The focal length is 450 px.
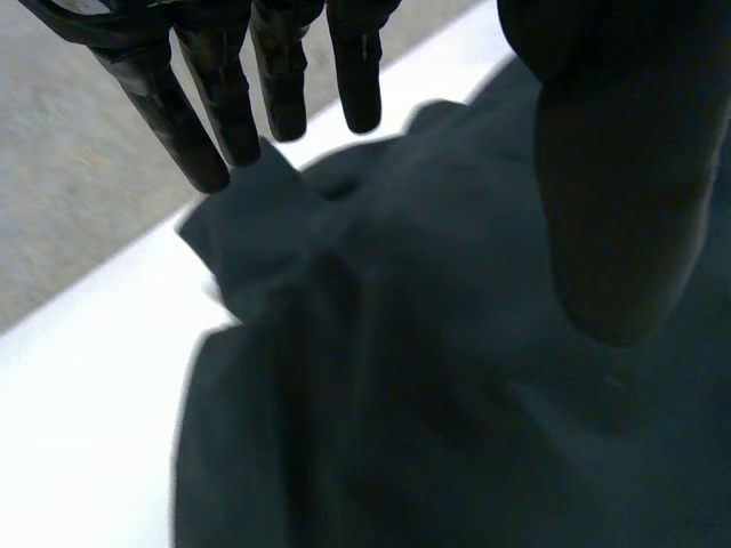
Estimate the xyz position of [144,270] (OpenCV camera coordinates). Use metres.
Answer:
(-0.266, -0.009, 0.535)

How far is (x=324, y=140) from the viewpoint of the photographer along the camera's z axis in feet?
2.087

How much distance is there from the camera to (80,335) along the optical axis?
47.3 cm

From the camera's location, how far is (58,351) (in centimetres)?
46.2

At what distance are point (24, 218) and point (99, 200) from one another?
0.292 feet

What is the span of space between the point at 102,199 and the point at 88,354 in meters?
0.266

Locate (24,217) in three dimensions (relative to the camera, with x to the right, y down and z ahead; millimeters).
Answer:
(-437, -77, 567)

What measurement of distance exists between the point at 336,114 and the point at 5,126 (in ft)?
1.373

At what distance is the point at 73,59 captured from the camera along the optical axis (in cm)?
54.7

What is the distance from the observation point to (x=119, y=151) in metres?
0.608

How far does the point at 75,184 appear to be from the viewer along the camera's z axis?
58.9 centimetres

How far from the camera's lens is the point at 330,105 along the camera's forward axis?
76.1 centimetres

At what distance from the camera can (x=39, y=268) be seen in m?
0.594

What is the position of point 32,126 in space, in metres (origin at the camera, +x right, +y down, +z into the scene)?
(-0.409, -0.186, 0.543)

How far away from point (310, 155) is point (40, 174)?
0.342 m

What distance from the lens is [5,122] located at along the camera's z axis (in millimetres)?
528

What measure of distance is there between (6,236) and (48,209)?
58 mm

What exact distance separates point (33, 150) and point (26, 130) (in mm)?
23
